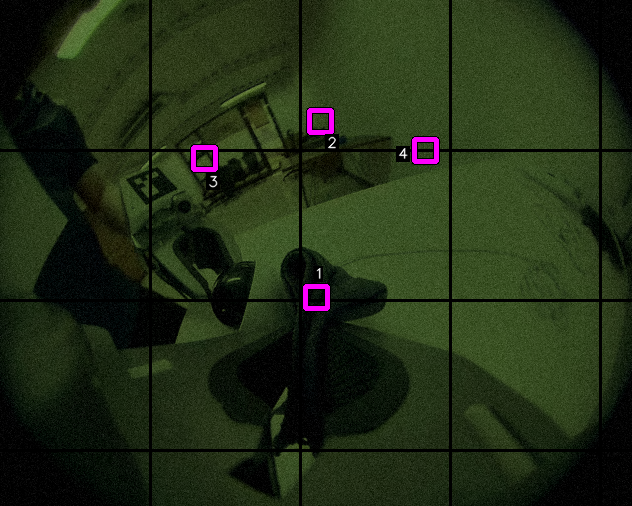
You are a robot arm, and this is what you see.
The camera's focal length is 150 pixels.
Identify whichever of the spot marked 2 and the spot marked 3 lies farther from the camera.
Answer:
spot marked 3
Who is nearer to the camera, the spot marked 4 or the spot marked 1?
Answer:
spot marked 1
